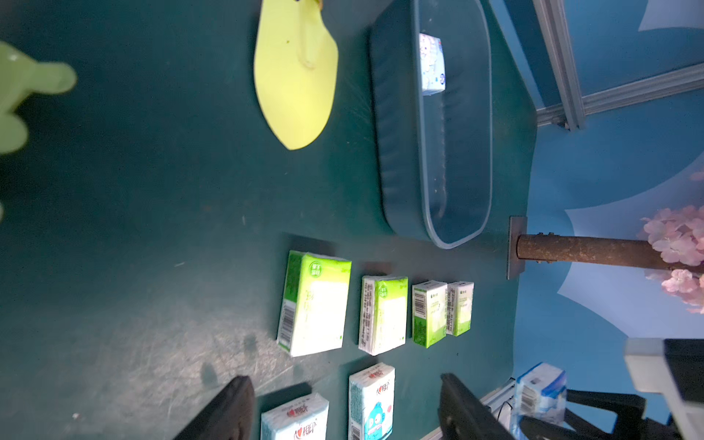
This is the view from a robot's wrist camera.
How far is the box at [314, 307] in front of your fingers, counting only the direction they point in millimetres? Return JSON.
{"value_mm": 87}
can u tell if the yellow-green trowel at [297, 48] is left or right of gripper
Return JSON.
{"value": "left"}
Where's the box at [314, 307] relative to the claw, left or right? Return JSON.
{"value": "left"}
